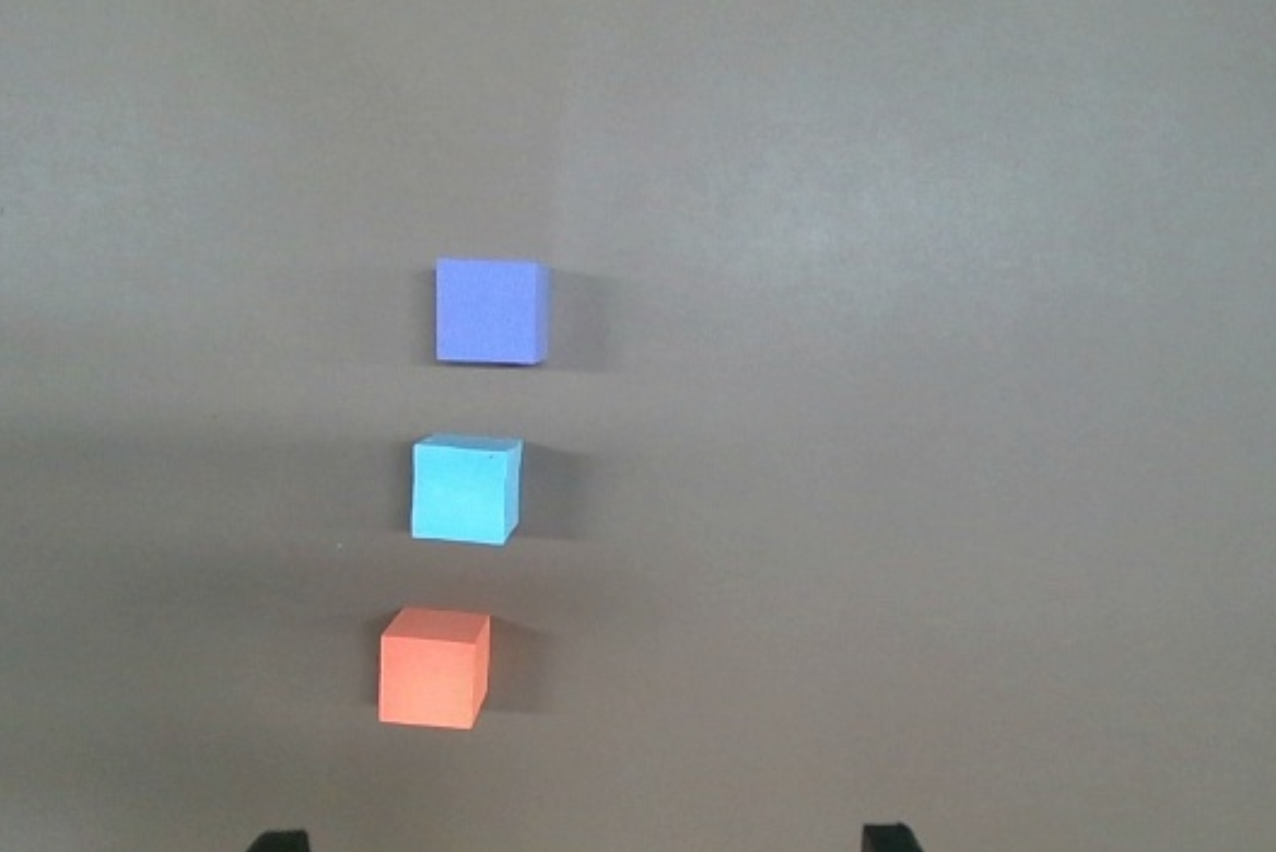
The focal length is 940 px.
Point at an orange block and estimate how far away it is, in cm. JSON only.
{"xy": [432, 650], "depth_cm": 60.7}
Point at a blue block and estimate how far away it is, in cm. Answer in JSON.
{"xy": [490, 305], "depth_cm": 55.9}
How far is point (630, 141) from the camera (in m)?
0.589
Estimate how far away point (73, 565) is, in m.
0.659
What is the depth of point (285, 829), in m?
0.697
